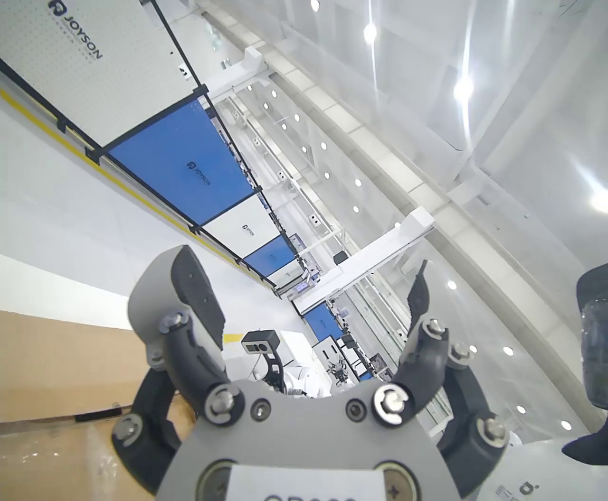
### Which is at less depth: the surface at column 361, row 243 or the surface at column 289, row 282?
The surface at column 289, row 282

### Estimate how far from the lens the surface at column 436, row 201 is.
16.8 feet

### Which has the larger distance to the camera, the surface at column 259, row 44 or the surface at column 536, row 80?
The surface at column 259, row 44

### Determine whether the surface at column 300, row 314 is positioned farther from the camera than the surface at column 219, row 228.
Yep

### Could you tell me how far apart the surface at column 536, row 80 and the surface at column 289, row 282 really are?
19.3 feet

### What is the distance between the surface at column 361, row 243 and the surface at column 300, row 314, measured point to point?
9.2 feet

